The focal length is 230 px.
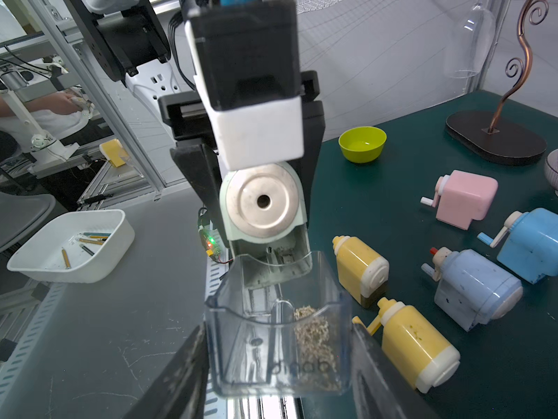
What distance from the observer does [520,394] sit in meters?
0.267

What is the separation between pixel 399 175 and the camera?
55.3 centimetres

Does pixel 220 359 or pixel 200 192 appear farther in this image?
pixel 200 192

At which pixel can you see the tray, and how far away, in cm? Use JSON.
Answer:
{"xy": [278, 338], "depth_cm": 8.7}

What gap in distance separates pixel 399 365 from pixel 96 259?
56.3cm

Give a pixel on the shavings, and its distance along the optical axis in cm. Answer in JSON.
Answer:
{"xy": [313, 333], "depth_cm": 8.7}

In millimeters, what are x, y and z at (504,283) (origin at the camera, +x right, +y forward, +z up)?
(253, 267, -78)

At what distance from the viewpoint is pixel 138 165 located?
68.3 cm

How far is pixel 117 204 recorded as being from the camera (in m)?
0.720

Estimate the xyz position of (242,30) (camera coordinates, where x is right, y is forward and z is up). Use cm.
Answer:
(-1.1, 6.7, 4.8)

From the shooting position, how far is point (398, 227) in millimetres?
454

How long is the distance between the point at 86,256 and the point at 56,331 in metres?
0.179

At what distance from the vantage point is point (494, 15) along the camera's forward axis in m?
0.594

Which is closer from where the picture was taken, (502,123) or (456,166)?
(456,166)

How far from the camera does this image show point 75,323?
1.452 feet

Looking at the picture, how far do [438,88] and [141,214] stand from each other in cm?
92.0

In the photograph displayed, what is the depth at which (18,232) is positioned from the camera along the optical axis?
32.34 inches

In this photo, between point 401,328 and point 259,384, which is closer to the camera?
point 259,384

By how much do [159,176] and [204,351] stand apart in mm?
745
